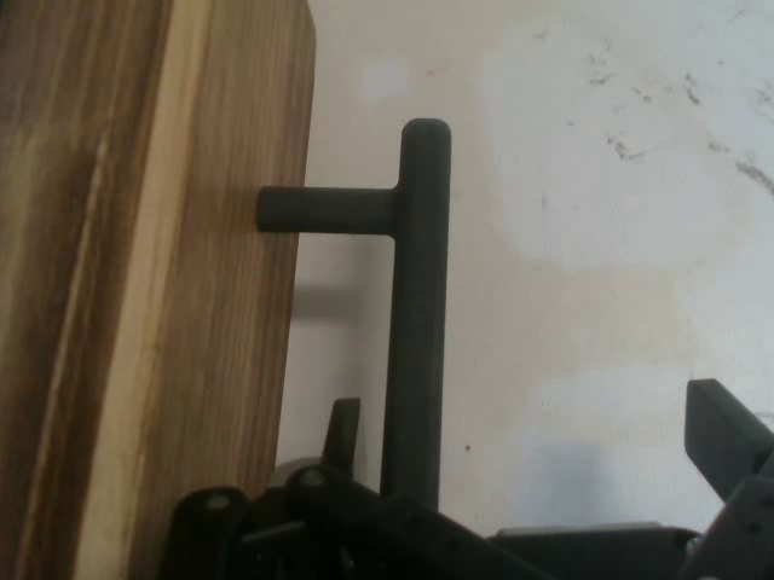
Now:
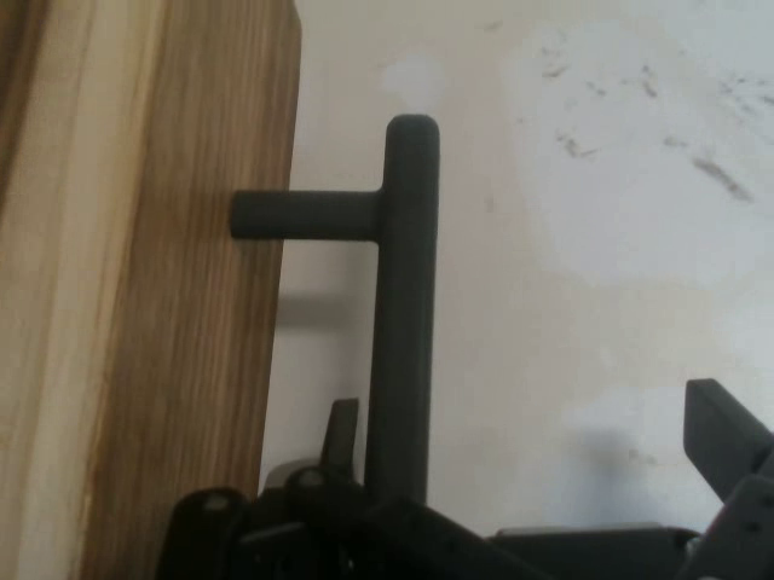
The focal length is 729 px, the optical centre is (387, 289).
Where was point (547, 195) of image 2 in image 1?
[599, 194]
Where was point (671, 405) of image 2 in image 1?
hidden
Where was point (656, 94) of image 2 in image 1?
[701, 101]
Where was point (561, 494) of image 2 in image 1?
[618, 478]
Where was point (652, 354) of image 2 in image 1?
[702, 346]
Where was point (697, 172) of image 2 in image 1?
[742, 174]
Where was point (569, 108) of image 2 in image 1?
[618, 112]
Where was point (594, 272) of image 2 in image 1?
[645, 268]
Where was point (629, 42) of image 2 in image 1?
[675, 51]
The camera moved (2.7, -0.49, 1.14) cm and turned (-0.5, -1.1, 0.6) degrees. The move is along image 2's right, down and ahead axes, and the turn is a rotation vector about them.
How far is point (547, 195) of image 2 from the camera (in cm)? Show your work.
Same point in image 1: (599, 194)
Lens distortion: small
Without the rotation = (599, 194) rotated by (0.5, 1.1, -0.6) degrees = (613, 185)
Parallax in x = 613 − 547 = 66 px
Pixels from centre = 613 − 387 = 226 px
Depth = (focal length × move right − pixels from centre × move ahead) ÷ parallax = (729 × 2.7 − 226 × 1.14) ÷ 66 = (1968.3 − 257.64) ÷ 66 = 1710.66 ÷ 66 = 25.9 cm
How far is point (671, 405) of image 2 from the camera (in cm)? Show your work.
Same point in image 1: hidden, so can't triangulate
Estimated depth ≈ 23.6 cm
